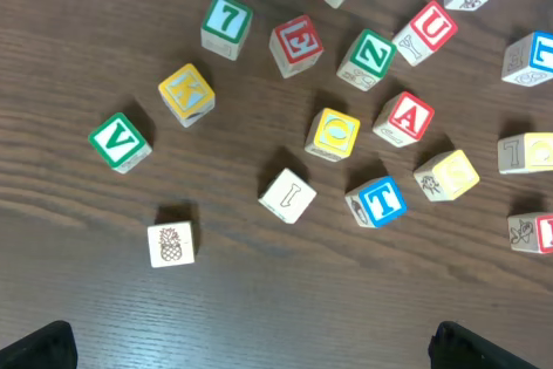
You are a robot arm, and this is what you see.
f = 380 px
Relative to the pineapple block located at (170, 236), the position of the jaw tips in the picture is lower.
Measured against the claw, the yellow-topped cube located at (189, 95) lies left.
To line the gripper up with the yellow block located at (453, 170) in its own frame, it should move 0.158 meters right and 0.028 meters down.
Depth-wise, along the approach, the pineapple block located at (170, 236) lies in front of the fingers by 0.164 meters.
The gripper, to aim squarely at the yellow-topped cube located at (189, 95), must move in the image up.
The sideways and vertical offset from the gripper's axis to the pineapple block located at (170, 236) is 0.056 meters left and 0.063 meters down.
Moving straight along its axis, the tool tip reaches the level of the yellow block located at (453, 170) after 0.207 meters.
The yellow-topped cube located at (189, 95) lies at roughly 0.273 meters from the camera.
